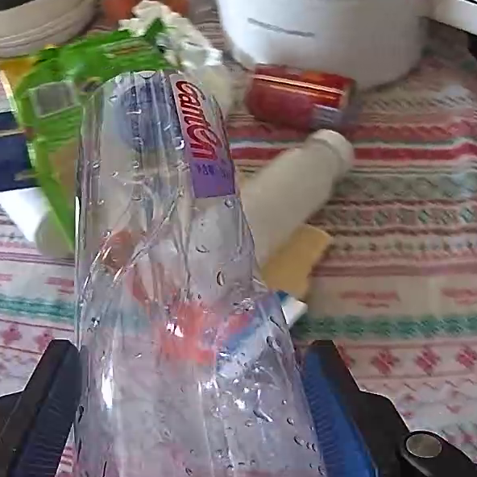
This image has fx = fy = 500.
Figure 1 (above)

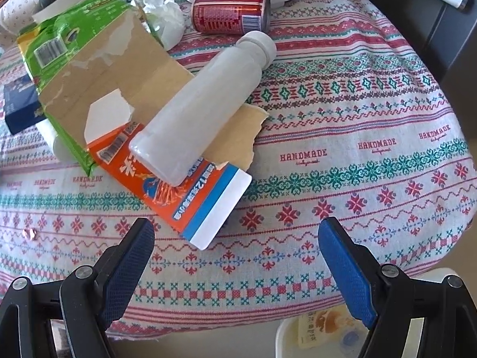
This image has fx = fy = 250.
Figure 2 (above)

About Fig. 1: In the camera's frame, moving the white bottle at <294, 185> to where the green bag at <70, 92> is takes 159 mm to the left, 70 mm up and 14 mm forward.
